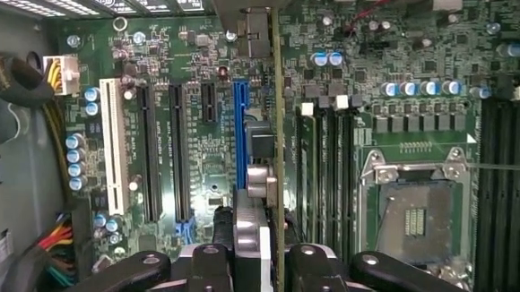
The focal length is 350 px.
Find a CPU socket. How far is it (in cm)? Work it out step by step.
Position in the image: (412, 219)
Edge pixels: (358, 206), (469, 206)
Apparent size = 469 - 358 = 111 px
Physical size: about 7.7 cm
Distance from the camera = focal length * physical size / apparent size = 350 * 7.7 / 111 = 24.3 cm
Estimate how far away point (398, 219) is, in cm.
23.7
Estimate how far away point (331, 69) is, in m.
0.228
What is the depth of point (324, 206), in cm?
23.6
